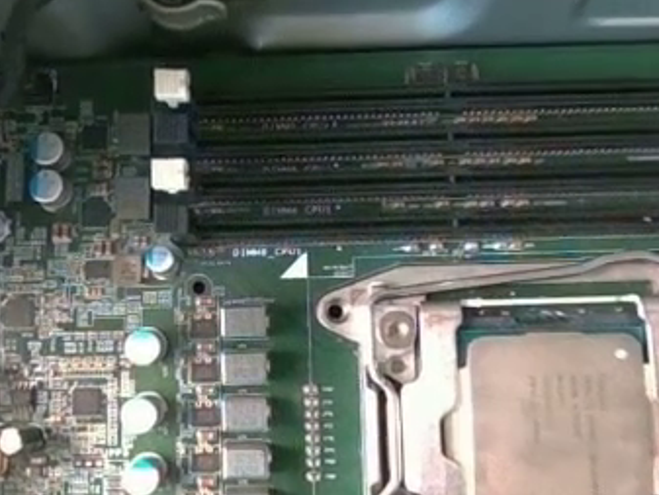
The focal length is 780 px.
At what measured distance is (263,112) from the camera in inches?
7.24

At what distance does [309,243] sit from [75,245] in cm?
5.6

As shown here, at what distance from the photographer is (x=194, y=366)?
177 mm

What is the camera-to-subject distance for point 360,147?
184 millimetres

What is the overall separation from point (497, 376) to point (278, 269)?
0.055 metres

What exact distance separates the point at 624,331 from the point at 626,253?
0.058 feet

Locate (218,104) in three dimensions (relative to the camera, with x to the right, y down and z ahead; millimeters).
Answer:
(-27, -34, 184)

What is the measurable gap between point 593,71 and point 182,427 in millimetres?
129

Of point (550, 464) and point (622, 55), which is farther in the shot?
point (622, 55)

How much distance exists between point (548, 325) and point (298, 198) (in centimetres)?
6.3

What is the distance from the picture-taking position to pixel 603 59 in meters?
0.192

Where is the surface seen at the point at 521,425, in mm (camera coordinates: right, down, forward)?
(41, 39, 172)

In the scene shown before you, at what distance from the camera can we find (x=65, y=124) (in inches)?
7.24

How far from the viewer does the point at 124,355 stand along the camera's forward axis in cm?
17.7

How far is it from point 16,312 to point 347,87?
0.313 ft

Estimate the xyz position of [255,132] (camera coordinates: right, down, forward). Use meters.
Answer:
(-0.018, -0.027, 0.184)

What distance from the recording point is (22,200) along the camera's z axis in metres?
0.181

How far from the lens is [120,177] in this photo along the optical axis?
0.590 ft

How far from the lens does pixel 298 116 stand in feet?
0.607
